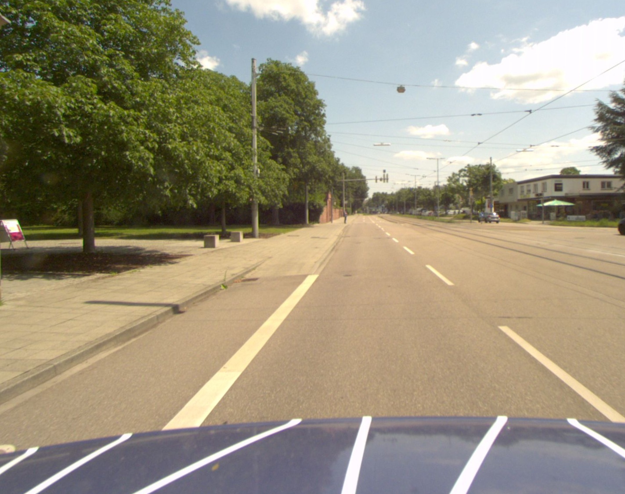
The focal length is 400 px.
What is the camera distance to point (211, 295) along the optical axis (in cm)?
871

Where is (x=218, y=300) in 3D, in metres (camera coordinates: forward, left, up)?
(8.59, 1.81, -1.05)

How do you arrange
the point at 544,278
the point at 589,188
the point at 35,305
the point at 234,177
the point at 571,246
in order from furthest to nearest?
the point at 589,188
the point at 234,177
the point at 571,246
the point at 544,278
the point at 35,305

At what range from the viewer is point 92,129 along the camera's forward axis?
10721mm

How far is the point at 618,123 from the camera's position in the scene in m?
40.9

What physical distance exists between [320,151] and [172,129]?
26.7 metres

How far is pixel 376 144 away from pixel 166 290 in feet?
110

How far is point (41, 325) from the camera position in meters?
6.58

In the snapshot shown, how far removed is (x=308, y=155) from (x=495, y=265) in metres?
25.8

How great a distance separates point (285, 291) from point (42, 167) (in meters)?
6.66

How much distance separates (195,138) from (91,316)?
21.1 ft

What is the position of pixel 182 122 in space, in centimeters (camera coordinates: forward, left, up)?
(1216, 372, 368)

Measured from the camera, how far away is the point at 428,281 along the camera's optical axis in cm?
879

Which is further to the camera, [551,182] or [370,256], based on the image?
[551,182]

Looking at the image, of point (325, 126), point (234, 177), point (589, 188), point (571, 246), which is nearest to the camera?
point (571, 246)

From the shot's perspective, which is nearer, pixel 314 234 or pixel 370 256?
pixel 370 256

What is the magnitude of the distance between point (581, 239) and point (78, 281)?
847 inches

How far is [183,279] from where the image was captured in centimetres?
1032

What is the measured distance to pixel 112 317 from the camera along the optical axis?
6.93 meters

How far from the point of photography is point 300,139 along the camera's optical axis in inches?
1345

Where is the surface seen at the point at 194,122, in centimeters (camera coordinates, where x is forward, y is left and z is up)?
(1158, 320, 351)

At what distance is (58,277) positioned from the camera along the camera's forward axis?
10.6 meters
